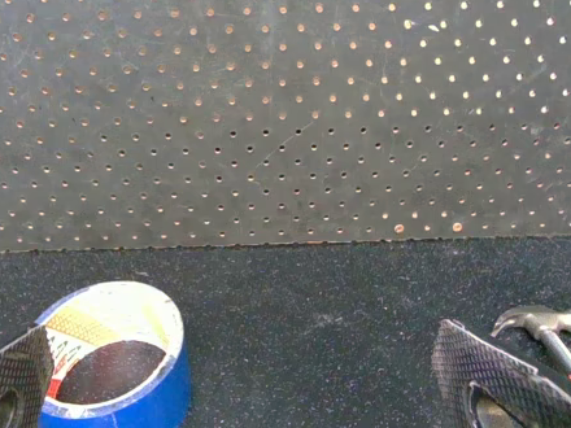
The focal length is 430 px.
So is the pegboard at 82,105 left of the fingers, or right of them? Left.
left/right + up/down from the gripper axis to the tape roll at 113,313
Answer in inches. Left 3.5 inches, down 5.0 inches.
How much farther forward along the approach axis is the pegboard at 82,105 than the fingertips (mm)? 251 millimeters.
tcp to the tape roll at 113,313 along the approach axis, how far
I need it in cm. 13.9 centimeters.
